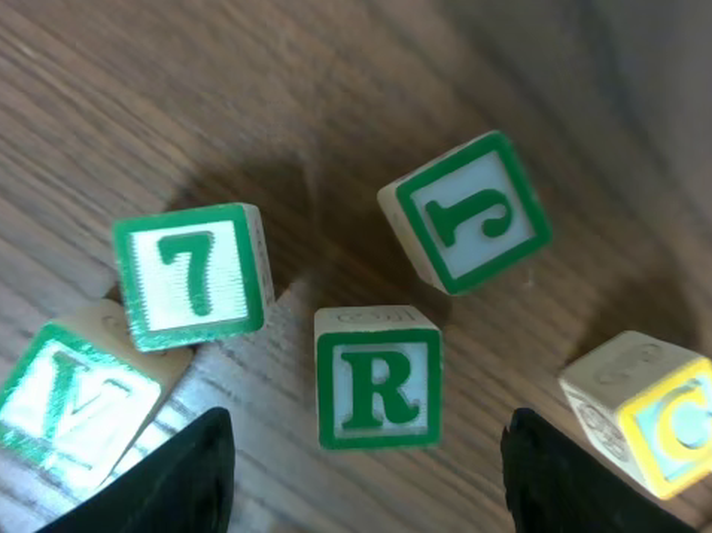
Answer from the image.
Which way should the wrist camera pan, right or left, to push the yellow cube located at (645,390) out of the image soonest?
left

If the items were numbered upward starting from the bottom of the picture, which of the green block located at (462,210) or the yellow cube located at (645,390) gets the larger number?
the green block

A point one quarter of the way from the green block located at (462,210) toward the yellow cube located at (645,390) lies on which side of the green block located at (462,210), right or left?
right

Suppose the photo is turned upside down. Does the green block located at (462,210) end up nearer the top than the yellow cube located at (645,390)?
no

